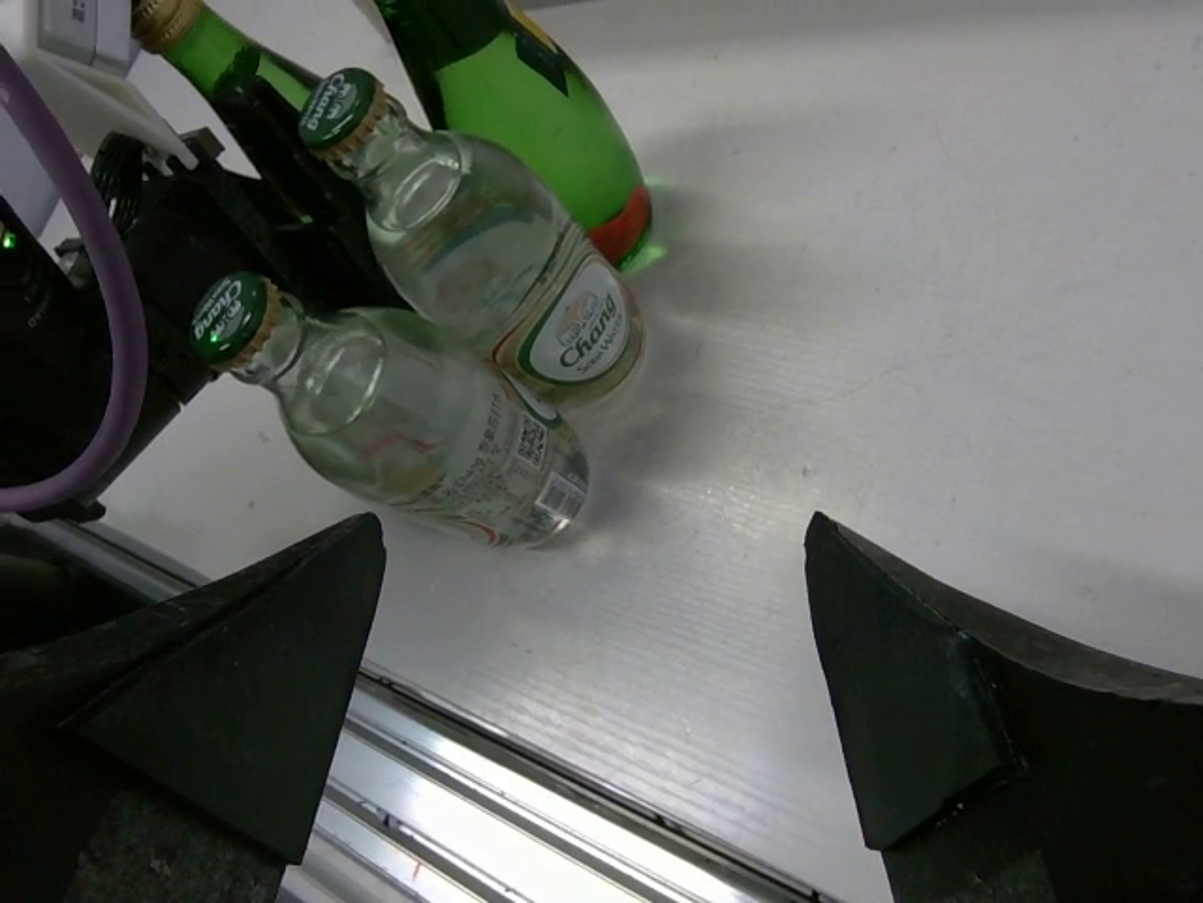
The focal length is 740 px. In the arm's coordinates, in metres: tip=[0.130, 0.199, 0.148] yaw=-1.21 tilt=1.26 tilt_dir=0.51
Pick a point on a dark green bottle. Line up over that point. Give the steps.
Dark green bottle: pixel (491, 76)
Spot straight below the gripper: (771, 620)
Error right in the picture ≈ -0.057 m
Error up in the picture ≈ 0.175 m
Picture right, in the arm's axes = (cos(yaw), sin(yaw)) = (cos(-1.21), sin(-1.21)) = (0.353, -0.936)
Picture up, in the arm's axes = (-sin(yaw), cos(yaw)) = (0.936, 0.353)
Move = error right × picture right + error up × picture up = -0.057 × (0.353, -0.936) + 0.175 × (0.936, 0.353) = (0.144, 0.115) m
Goal = tip + move = (0.130, 0.199) + (0.144, 0.115) = (0.274, 0.314) m
Distance to move = √(0.144² + 0.115²) = 0.184 m
Already lined up (within 0.02 m)? 0.184 ≥ 0.02, so no
